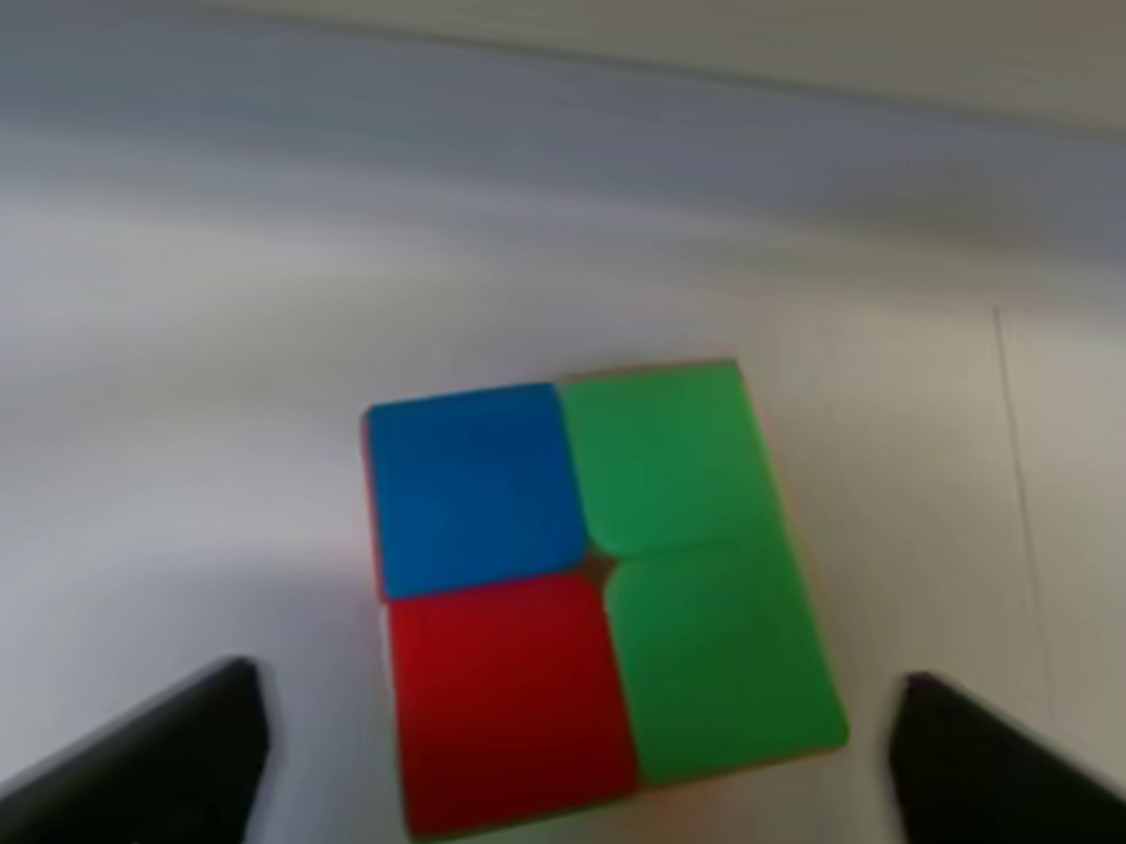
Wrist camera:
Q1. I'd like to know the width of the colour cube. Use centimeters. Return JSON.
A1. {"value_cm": 5.2}

